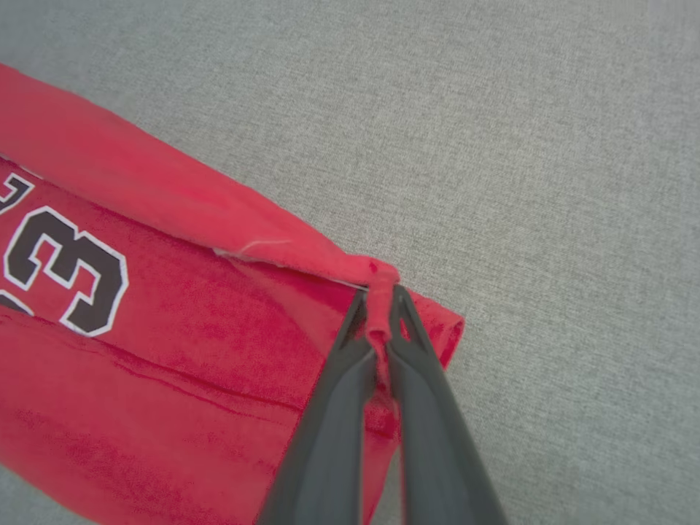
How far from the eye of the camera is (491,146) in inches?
7.01

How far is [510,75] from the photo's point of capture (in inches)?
7.55

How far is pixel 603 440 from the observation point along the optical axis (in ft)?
0.446

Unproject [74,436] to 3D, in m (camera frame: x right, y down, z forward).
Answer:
(-0.122, 0.077, 0.160)

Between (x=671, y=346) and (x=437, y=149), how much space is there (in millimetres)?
136

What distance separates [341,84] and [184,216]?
111 millimetres

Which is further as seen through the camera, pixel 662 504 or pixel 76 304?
pixel 76 304

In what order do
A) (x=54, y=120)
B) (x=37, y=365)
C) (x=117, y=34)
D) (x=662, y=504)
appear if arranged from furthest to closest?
1. (x=117, y=34)
2. (x=54, y=120)
3. (x=37, y=365)
4. (x=662, y=504)

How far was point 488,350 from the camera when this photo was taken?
5.91 inches

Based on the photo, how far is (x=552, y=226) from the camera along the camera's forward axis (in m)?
0.162

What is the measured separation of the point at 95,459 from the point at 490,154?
0.229 m

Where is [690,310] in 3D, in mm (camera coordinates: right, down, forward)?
(148, 21, 145)

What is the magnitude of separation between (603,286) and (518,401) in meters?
0.064

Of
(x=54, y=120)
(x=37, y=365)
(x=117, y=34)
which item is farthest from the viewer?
(x=117, y=34)

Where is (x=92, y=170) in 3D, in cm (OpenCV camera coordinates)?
(-12.8, -4.6, 18.1)

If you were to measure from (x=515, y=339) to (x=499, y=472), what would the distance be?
0.053 m

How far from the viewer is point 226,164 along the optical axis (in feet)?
0.628

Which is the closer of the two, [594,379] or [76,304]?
[594,379]

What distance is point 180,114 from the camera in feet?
0.674

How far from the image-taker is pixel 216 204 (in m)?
0.170

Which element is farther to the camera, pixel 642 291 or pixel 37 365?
pixel 37 365

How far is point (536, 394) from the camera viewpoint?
14.3cm

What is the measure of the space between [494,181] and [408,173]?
0.042 meters
